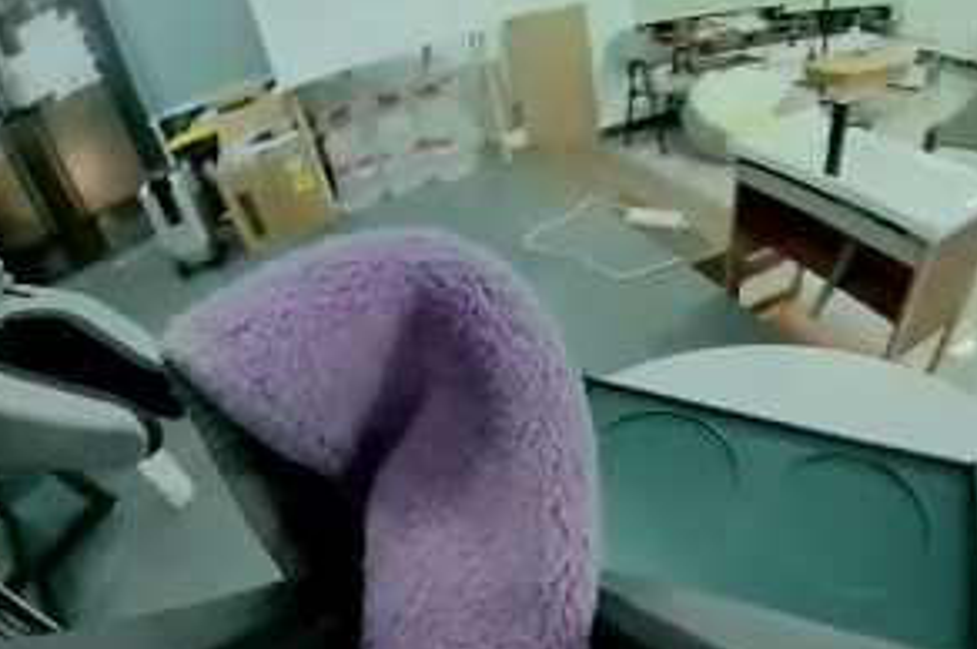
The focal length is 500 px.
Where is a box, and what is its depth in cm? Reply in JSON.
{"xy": [269, 175], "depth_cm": 237.2}
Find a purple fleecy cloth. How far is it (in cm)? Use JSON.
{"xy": [396, 366], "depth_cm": 7.9}
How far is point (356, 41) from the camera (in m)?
2.712
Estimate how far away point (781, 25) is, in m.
3.436
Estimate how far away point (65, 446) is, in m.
0.153
